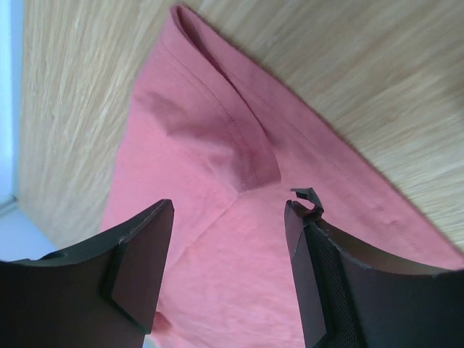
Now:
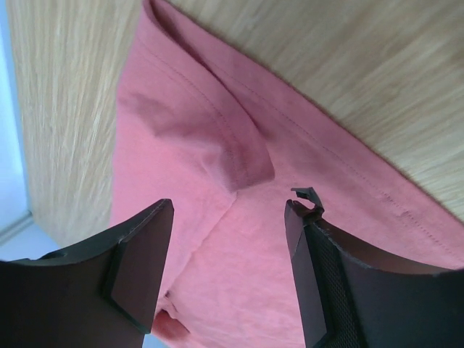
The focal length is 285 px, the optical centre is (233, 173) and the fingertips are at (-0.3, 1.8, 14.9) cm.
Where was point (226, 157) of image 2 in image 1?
[237, 160]
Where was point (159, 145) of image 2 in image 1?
[169, 143]
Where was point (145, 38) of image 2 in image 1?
[169, 44]
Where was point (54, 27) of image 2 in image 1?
[73, 19]
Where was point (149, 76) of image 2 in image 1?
[168, 78]
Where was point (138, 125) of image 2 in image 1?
[151, 123]
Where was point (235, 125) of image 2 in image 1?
[246, 131]
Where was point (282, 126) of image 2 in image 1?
[289, 135]
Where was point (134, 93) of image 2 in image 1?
[150, 92]
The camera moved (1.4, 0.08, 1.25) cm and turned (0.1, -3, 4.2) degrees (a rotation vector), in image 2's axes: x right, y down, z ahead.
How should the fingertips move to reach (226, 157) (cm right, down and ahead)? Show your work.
Match in image 1: (237, 160)
Lens distortion: small
With the camera's turn undone = (237, 160) rotated by (-0.1, 3, -4.2) degrees = (251, 160)
Shift in x = 251 - 226 = 25 px
Pixels from centre = 251 - 233 = 18 px
Depth = (focal length × move right - pixels from centre × move ahead) / shift = (285 × 1.4 - 18 × 1.25) / 25 = (399 - 22.5) / 25 = 376.5 / 25 = 15.1 cm
Right of the camera = (x - centre x) × depth / focal length = (226 - 233) × 15.1 / 285 = -0.4 cm
Down from the camera = (y - centre y) × depth / focal length = (157 - 173) × 15.1 / 285 = -0.8 cm
From the fingertips = (right, down, depth) - fingertips = (-0.4, -0.8, 15.1) - (-0.3, 1.8, 14.9) = (-0.1, -2.6, 0.2) cm
If I closed now, would that point be between the fingertips? no
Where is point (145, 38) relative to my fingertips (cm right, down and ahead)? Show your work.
Match in image 1: (169, 44)
Lens distortion: small
With the camera's turn undone = (169, 44) rotated by (-0.1, 3, -4.2) degrees = (175, 50)
Shift in x = 175 - 145 = 30 px
Pixels from centre = 175 - 233 = -58 px
Depth = (focal length × move right - pixels from centre × move ahead) / shift = (285 × 1.4 - (-58) × 1.25) / 30 = (399 - (-72.5)) / 30 = 471.5 / 30 = 15.7 cm
Right of the camera = (x - centre x) × depth / focal length = (145 - 233) × 15.7 / 285 = -4.8 cm
Down from the camera = (y - centre y) × depth / focal length = (38 - 173) × 15.7 / 285 = -7.4 cm
From the fingertips = (right, down, depth) - fingertips = (-4.8, -7.4, 15.7) - (-0.3, 1.8, 14.9) = (-4.5, -9.2, 0.8) cm
If I closed now, would that point be between the fingertips? no
